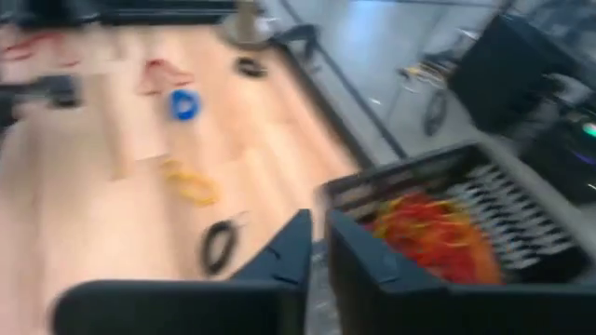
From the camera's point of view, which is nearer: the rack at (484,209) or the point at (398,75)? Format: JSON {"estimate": "rack at (484,209)"}
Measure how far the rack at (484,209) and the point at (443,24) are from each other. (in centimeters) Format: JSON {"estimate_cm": 365.4}
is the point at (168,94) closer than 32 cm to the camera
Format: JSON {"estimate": false}
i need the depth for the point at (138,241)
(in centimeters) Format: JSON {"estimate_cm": 31.1}
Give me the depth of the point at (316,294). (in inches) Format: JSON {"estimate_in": 12.4}
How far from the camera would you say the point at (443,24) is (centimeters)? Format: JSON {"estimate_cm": 319.7}
